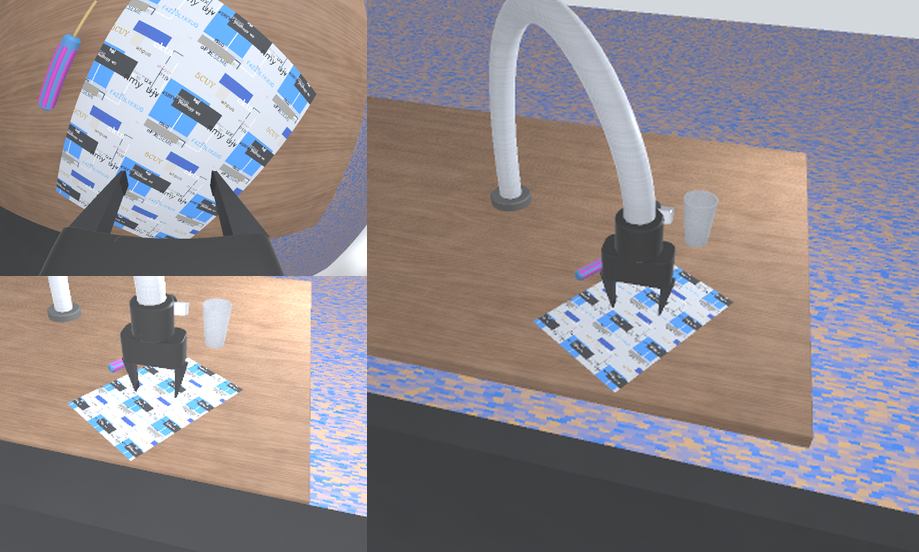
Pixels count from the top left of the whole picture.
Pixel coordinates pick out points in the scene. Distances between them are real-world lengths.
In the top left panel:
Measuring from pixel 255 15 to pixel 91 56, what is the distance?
158 millimetres

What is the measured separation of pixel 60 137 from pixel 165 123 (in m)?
0.125

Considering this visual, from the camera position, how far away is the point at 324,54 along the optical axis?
4.89 inches

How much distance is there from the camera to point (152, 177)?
17.4 centimetres

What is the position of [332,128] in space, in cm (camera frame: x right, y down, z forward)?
(20.0, -1.2, 15.8)

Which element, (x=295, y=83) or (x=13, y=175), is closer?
(x=295, y=83)

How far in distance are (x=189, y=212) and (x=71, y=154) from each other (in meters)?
0.161

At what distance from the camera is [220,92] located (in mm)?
142

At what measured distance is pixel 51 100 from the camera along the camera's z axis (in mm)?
124

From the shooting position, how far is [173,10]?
114mm

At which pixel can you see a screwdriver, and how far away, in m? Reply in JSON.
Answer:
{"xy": [60, 66], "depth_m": 0.111}

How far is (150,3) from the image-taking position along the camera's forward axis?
0.362 feet

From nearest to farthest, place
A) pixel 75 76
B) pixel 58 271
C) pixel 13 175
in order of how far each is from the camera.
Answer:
pixel 58 271 < pixel 75 76 < pixel 13 175

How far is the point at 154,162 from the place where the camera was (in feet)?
0.549

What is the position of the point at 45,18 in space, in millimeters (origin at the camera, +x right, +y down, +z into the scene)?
(-151, -131, 102)

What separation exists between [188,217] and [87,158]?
145mm

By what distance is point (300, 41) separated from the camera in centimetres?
12.1

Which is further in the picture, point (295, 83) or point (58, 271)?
point (295, 83)
